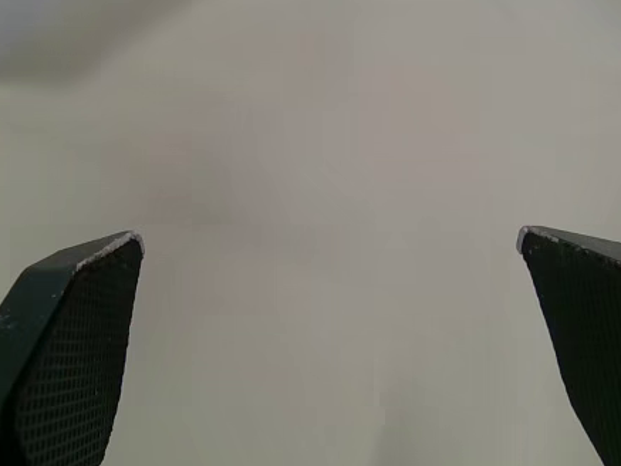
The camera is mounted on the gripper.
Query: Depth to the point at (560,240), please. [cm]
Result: 9.3 cm
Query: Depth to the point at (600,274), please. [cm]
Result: 8.0 cm
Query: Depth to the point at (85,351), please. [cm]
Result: 7.3 cm
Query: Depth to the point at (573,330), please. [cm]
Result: 8.9 cm
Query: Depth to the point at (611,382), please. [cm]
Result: 7.9 cm
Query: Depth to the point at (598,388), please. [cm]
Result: 8.1 cm
